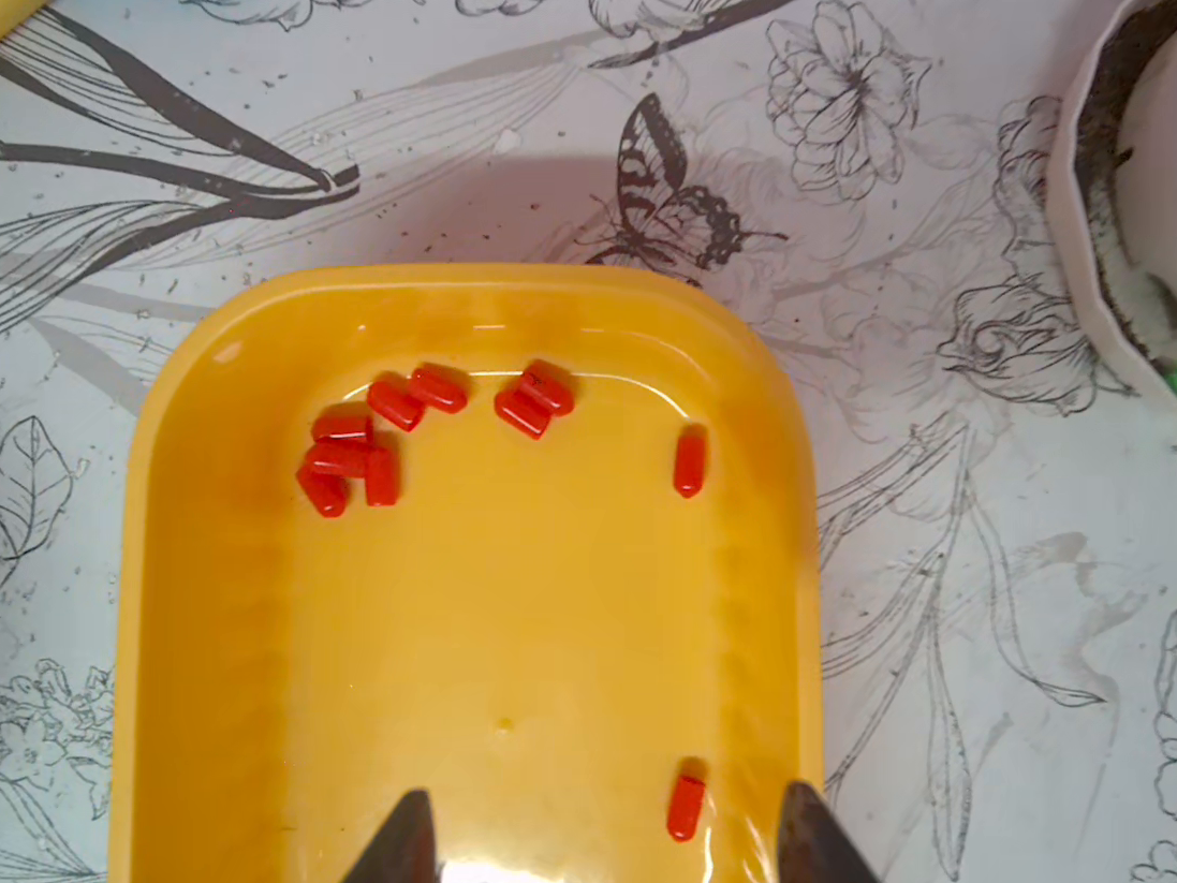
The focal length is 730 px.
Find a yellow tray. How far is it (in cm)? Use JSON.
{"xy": [512, 641], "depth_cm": 23.3}
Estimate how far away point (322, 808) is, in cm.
23.0
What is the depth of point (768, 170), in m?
0.25
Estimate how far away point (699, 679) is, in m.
0.23
